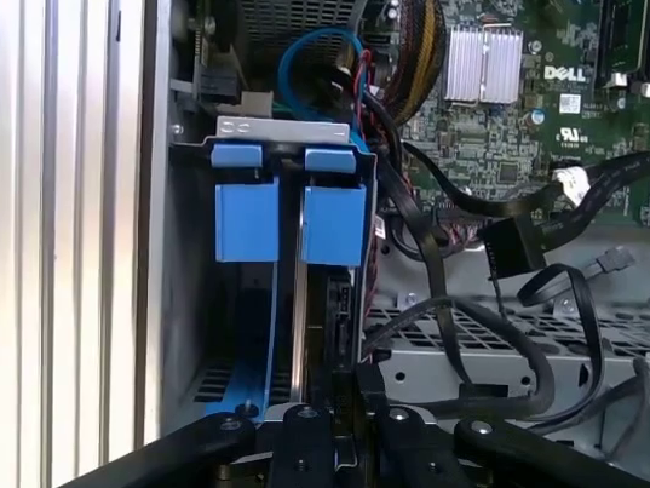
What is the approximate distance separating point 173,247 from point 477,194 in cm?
20.3

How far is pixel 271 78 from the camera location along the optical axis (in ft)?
0.840

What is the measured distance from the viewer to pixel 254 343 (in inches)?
11.21

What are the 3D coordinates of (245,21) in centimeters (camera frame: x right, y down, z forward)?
(-3.4, -9.5, 19.9)

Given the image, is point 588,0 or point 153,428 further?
point 588,0

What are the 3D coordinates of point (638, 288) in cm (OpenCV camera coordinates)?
(20.8, 3.0, 32.5)

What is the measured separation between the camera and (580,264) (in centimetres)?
31.8

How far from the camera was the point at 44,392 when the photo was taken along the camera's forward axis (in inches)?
12.51

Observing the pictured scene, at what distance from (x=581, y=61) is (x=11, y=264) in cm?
38.7

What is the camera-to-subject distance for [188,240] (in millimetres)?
187

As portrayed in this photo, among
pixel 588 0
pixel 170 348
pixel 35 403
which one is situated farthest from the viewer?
pixel 35 403

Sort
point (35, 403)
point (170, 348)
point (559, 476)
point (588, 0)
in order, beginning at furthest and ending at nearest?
point (35, 403) → point (588, 0) → point (170, 348) → point (559, 476)

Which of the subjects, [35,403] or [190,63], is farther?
[35,403]

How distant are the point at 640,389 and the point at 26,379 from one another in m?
0.355

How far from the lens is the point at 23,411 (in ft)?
1.042

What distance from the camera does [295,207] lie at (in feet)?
0.555

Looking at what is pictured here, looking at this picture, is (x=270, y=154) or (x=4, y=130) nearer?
(x=270, y=154)

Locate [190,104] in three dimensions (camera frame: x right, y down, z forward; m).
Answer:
(-0.048, -0.050, 0.167)

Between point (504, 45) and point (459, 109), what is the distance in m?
0.044

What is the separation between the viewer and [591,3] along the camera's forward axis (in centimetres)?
29.4

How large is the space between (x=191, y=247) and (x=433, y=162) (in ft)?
0.547

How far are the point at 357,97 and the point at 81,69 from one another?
20.1cm

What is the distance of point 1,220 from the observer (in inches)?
11.91
